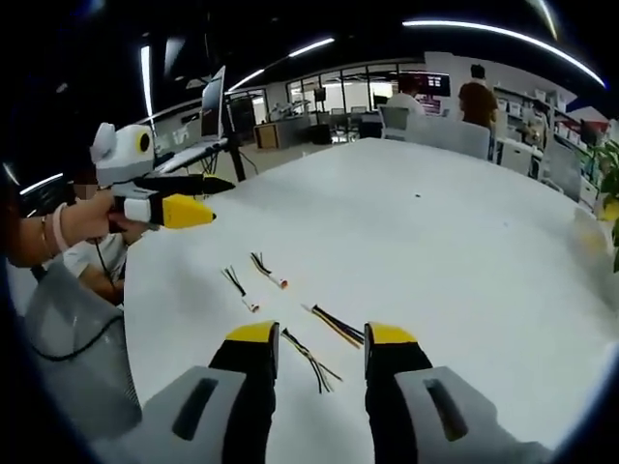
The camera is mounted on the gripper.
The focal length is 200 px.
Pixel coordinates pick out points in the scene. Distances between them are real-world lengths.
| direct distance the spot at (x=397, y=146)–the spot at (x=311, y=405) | 943 mm |
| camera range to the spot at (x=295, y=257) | 289 mm |
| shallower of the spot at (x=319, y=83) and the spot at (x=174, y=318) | the spot at (x=174, y=318) |
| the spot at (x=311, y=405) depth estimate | 127 mm |
